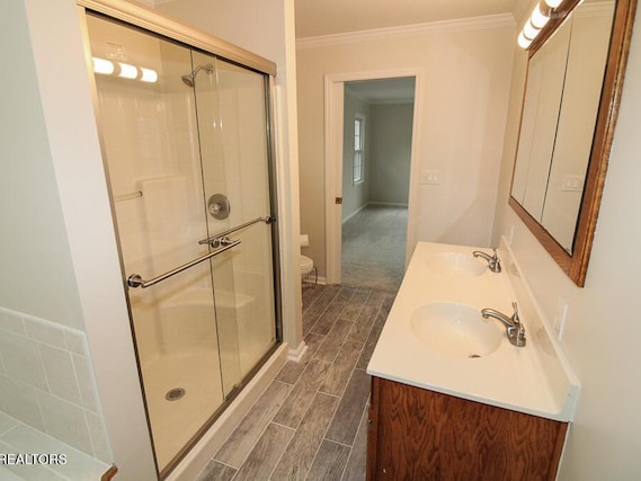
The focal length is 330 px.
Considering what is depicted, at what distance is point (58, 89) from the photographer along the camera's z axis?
0.84 m

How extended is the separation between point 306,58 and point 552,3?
2327 millimetres

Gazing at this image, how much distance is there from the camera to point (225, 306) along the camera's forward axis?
2.16 meters

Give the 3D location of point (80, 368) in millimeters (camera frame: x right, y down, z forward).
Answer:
(-725, 389, 1008)

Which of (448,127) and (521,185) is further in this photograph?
(448,127)

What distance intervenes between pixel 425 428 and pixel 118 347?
1.03m

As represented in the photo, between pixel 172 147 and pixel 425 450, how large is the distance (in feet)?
7.02

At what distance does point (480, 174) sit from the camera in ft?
9.44

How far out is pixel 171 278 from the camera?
2204 millimetres

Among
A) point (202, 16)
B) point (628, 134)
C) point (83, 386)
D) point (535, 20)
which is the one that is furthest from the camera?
point (202, 16)

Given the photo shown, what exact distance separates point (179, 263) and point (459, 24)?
9.28 ft

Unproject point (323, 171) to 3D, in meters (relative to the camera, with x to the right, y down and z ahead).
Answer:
(0.04, -0.70, 3.37)

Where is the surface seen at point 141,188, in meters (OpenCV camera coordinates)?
(-1.10, -0.32, 2.05)

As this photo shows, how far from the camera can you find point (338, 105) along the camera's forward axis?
10.6ft

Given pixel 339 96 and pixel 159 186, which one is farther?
pixel 339 96

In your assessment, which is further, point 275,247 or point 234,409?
point 275,247

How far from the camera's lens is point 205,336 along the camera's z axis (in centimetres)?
220

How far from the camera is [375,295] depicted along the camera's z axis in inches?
135

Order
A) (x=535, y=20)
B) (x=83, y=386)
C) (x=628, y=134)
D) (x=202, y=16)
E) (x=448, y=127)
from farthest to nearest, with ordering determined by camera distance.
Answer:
(x=448, y=127), (x=202, y=16), (x=535, y=20), (x=83, y=386), (x=628, y=134)

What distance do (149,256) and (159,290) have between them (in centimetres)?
23

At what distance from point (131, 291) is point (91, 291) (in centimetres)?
107

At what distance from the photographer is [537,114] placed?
1.59 metres

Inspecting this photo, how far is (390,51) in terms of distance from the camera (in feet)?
9.50
